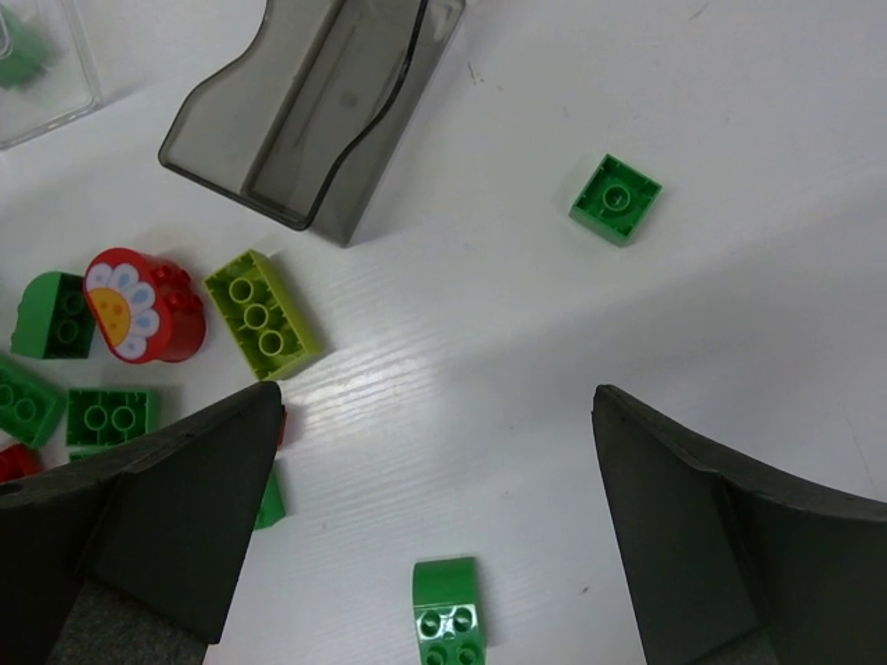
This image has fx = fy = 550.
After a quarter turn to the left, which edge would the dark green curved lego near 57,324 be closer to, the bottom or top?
bottom
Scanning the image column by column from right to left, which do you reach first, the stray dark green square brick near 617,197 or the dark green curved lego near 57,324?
the stray dark green square brick
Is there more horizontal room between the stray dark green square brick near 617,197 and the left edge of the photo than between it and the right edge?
yes
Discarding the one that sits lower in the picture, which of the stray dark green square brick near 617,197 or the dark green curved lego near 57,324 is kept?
the stray dark green square brick
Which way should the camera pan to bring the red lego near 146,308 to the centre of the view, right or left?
left
